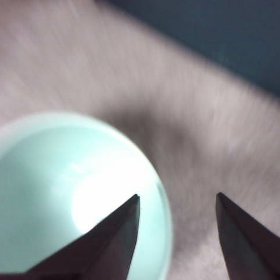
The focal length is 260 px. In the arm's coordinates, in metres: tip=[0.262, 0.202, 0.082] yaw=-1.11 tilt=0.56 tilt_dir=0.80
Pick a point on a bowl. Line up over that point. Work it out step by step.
Bowl: at (55, 192)
Spot straight below the gripper: (194, 195)
Offset right in the picture ≈ -0.098 m
Offset up in the picture ≈ 0.000 m
Picture right, in the arm's axes = (cos(yaw), sin(yaw)) = (cos(-1.11), sin(-1.11)) = (0.445, -0.896)
Picture up, in the arm's axes = (-sin(yaw), cos(yaw)) = (0.896, 0.445)
Move = offset right * picture right + offset up * picture up = -0.098 * (0.445, -0.896) + 0.000 * (0.896, 0.445) = (-0.044, 0.088) m
New position = tip + move = (0.262, 0.202) + (-0.044, 0.088) = (0.218, 0.290) m
Length of the move = sqrt((-0.044)^2 + 0.088^2) = 0.098 m
Lined up to begin with (within 0.02 m)? 0.098 >= 0.02, so no
